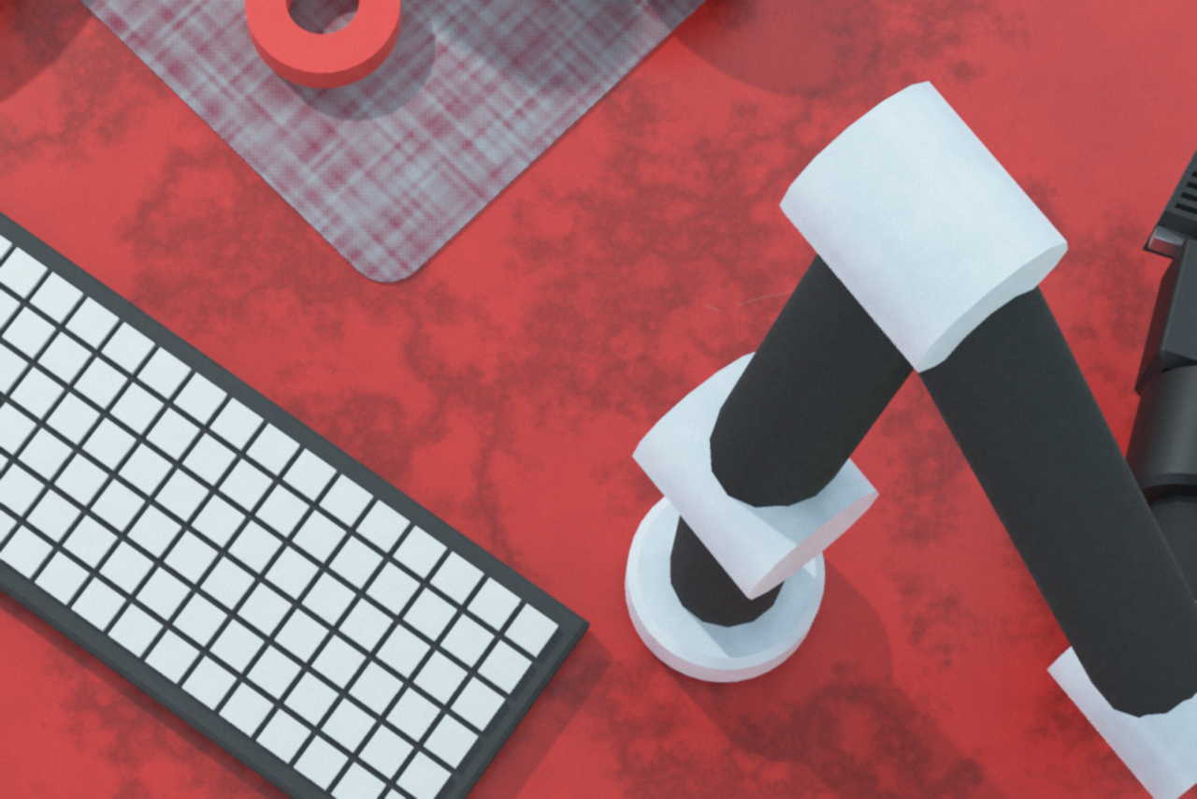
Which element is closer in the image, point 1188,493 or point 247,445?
point 1188,493

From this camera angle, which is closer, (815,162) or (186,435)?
(815,162)

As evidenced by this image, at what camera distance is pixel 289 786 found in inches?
55.51

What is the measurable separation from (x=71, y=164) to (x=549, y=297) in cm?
21.5

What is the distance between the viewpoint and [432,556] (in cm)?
143.5

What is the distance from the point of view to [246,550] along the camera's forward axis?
143.3cm

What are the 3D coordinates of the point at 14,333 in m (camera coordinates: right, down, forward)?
(-0.247, -0.028, 1.455)

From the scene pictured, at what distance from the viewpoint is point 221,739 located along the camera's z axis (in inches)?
55.69

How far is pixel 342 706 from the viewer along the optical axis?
55.77 inches

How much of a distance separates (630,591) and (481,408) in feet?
0.364

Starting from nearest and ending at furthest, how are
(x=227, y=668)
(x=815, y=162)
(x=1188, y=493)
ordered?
(x=815, y=162) < (x=1188, y=493) < (x=227, y=668)

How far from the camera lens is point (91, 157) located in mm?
1495

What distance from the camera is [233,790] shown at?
1.423 meters

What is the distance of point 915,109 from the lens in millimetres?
1068

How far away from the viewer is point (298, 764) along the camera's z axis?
1.410 m

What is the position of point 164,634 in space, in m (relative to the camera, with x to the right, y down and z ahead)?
(-0.180, 0.097, 1.425)

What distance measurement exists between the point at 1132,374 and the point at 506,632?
294 millimetres

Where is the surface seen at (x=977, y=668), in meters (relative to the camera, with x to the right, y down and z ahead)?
(0.159, 0.113, 1.446)

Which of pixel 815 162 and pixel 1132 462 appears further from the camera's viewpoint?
pixel 1132 462

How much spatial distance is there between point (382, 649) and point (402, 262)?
0.174 meters

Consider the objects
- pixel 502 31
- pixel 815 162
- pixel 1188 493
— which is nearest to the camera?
pixel 815 162

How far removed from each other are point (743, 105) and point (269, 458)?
0.262 meters

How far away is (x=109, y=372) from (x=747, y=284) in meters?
0.275
